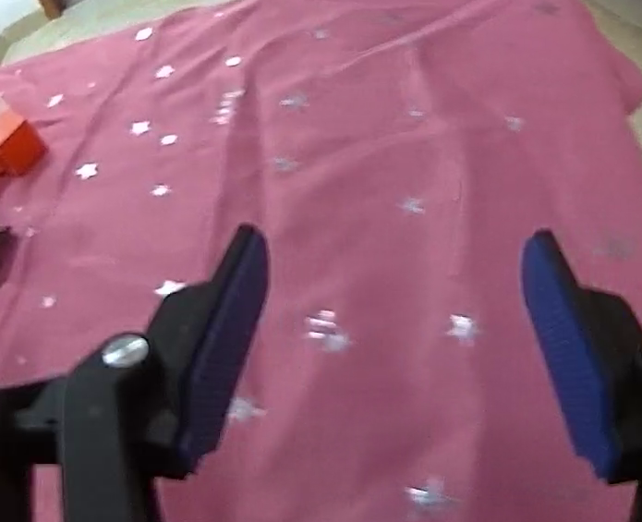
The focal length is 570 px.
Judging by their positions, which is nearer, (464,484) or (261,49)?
(464,484)

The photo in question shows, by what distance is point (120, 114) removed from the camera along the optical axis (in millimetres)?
287

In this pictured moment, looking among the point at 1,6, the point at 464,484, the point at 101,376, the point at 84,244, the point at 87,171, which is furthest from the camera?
the point at 1,6

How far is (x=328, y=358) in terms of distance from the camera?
17.1 centimetres

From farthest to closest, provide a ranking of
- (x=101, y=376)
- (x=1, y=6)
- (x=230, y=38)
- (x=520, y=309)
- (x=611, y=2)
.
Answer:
(x=1, y=6) → (x=611, y=2) → (x=230, y=38) → (x=520, y=309) → (x=101, y=376)

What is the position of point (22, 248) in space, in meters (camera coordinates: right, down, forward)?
(-0.142, 0.002, 0.246)

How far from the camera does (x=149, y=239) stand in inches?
8.81

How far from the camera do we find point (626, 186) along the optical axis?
16.8 centimetres

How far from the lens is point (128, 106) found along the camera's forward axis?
28.8 centimetres

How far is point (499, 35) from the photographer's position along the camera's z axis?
0.744 feet

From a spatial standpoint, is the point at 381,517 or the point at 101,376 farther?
the point at 381,517

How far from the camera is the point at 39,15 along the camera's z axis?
2.48m

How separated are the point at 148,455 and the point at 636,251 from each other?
14.6 centimetres

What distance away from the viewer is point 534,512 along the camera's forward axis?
0.13 metres

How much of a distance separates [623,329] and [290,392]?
0.348 feet

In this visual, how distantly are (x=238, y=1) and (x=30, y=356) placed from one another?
0.771ft

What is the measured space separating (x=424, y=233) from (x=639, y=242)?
2.74 inches

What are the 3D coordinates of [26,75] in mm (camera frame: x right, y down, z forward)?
(-219, -119, 360)

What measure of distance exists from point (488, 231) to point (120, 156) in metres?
0.18

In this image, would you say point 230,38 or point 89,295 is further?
point 230,38

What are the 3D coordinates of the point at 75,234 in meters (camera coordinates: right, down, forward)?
(-0.110, -0.006, 0.241)

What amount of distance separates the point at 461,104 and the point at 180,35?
18.8cm

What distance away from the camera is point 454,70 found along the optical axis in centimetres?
22.3
